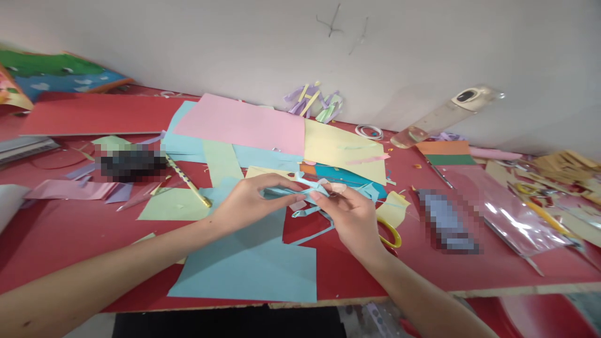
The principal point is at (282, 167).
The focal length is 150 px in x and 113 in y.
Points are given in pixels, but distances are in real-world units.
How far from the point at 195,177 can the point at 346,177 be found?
324 millimetres

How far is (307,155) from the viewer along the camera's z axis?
1.187 feet

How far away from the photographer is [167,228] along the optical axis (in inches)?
8.69

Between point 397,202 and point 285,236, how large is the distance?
10.60 inches

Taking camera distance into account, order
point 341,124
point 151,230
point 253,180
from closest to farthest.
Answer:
point 253,180, point 151,230, point 341,124

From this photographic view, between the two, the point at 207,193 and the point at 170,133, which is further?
the point at 170,133

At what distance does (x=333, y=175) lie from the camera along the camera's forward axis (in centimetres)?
34.8

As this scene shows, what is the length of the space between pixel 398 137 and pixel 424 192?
0.255m

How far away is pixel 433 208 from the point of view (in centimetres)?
35.1

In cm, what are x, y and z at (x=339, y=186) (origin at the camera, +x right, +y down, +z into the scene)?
(8.0, 3.5, 20.7)

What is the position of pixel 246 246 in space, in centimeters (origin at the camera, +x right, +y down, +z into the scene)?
(-5.4, 15.8, 22.2)

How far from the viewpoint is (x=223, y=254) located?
0.688 feet

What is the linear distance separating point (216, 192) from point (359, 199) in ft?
0.763

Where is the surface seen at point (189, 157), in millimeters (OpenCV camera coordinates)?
(-186, -26, 295)

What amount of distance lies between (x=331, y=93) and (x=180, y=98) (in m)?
0.402

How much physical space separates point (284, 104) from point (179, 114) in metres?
0.282

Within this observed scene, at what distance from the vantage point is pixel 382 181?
373 millimetres

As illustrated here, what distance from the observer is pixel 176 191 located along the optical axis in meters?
0.254

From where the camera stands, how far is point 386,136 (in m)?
0.520

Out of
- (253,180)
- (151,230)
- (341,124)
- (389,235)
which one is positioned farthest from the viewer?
(341,124)

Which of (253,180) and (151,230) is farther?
(151,230)

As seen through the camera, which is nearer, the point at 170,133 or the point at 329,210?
the point at 329,210

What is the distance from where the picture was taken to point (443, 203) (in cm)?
34.8
